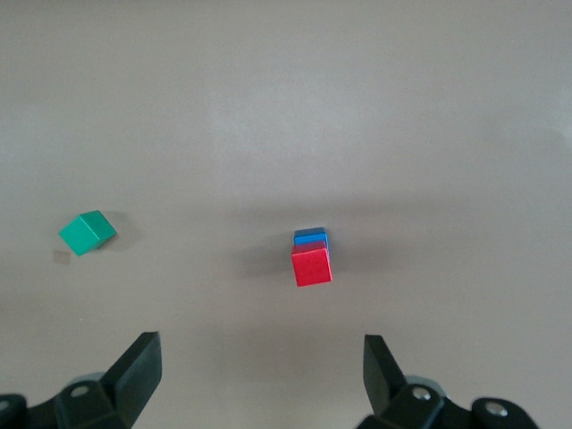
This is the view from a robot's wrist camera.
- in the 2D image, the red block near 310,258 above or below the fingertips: above
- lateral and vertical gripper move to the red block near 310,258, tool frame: right 4.4 centimetres, down 3.5 centimetres
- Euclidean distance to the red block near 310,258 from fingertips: 31.3 centimetres
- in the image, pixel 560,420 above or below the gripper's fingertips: below
